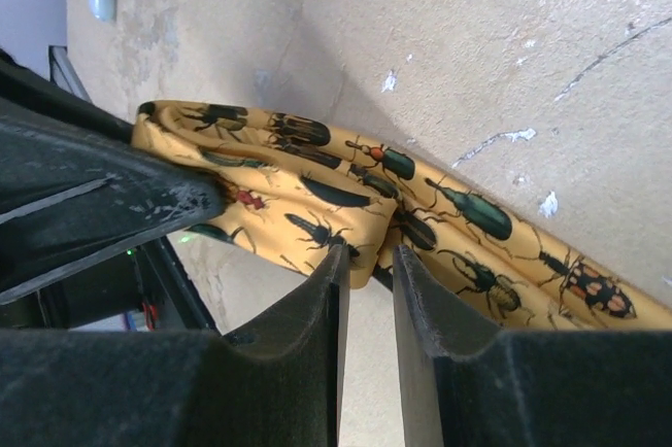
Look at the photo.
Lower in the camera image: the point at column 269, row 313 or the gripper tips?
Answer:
The point at column 269, row 313.
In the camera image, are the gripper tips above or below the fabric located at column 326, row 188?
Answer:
Below.
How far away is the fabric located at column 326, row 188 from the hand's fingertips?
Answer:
About 2.6 cm.
